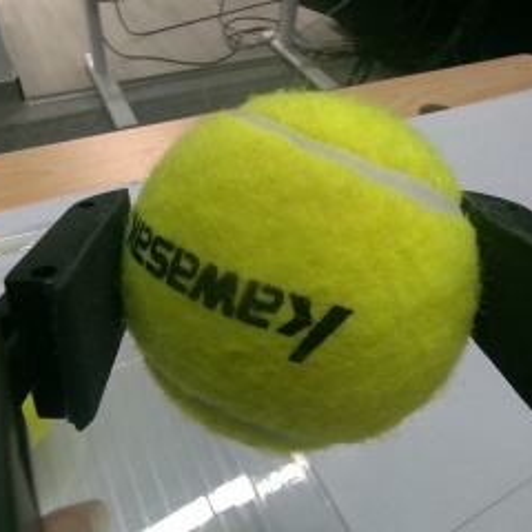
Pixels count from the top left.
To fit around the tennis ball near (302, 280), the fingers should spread 6.9 centimeters.
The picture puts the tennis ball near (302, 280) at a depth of 7.8 centimeters.
